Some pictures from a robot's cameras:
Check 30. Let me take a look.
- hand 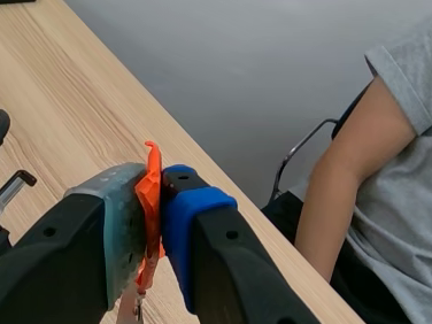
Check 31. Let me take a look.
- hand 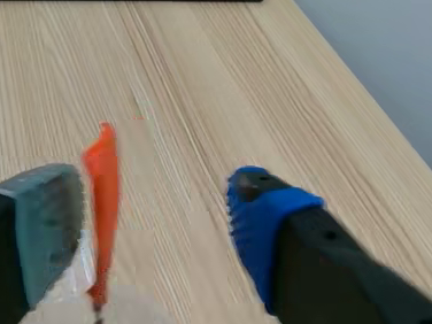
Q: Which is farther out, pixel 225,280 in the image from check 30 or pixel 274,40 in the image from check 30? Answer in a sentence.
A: Of pixel 225,280 in the image from check 30 and pixel 274,40 in the image from check 30, the one sitting further away is pixel 274,40 in the image from check 30.
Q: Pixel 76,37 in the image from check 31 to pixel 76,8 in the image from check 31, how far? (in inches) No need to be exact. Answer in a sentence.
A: Pixel 76,37 in the image from check 31 and pixel 76,8 in the image from check 31 are 2in apart.
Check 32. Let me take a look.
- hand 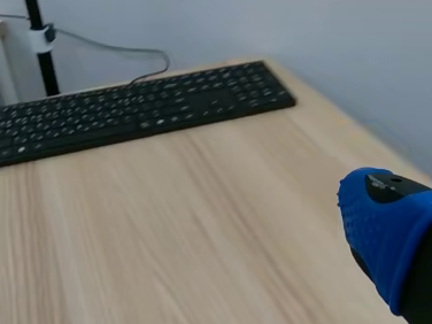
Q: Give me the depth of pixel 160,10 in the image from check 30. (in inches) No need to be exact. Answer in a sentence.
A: Relative to the camera, pixel 160,10 in the image from check 30 sits at a depth of 35in.
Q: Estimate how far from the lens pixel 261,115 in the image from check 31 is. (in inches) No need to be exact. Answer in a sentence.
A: Pixel 261,115 in the image from check 31 is at a depth of 17in.
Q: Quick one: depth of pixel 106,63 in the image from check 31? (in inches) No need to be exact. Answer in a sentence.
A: Pixel 106,63 in the image from check 31 is at a depth of 17in.
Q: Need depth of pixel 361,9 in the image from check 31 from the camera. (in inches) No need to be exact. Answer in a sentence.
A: The depth of pixel 361,9 in the image from check 31 is 26in.
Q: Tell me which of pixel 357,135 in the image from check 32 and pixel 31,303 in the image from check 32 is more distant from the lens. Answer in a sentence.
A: Depth comparison of pixel 357,135 in the image from check 32 and pixel 31,303 in the image from check 32: the farther is pixel 357,135 in the image from check 32.
